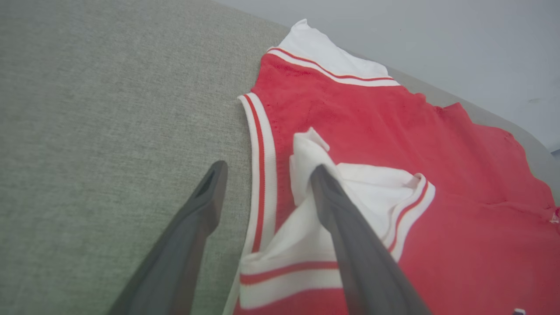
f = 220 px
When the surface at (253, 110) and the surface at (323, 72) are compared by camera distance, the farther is the surface at (323, 72).
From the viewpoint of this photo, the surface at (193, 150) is 133 mm away.
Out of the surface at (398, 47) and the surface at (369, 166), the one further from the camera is the surface at (398, 47).
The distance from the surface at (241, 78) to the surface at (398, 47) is 445 mm.
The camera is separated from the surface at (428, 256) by 147 mm.
